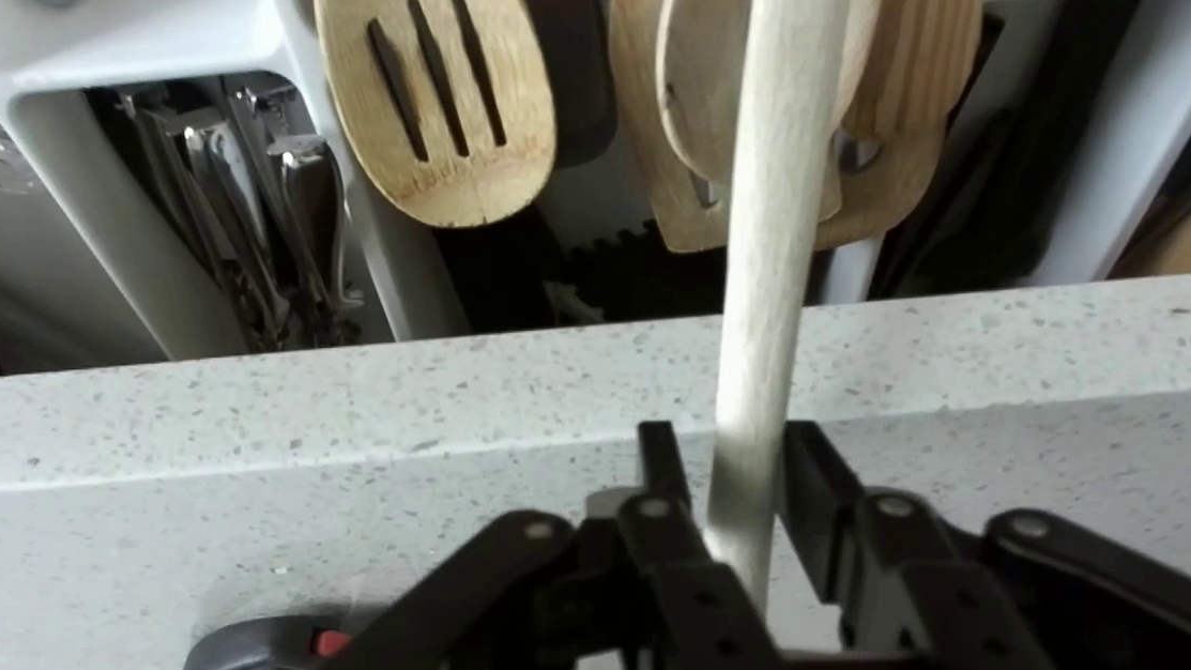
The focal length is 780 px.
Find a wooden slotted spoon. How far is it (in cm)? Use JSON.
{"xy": [436, 73], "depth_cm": 21.3}
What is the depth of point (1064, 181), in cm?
30.9
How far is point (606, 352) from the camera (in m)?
0.21
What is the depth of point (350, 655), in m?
0.09
